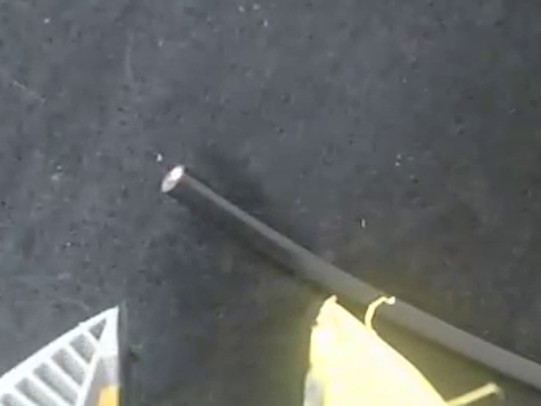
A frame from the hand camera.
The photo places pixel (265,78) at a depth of 5.2 inches.
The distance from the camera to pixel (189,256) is 5.3 inches.
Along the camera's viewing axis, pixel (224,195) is 5.2 inches out.
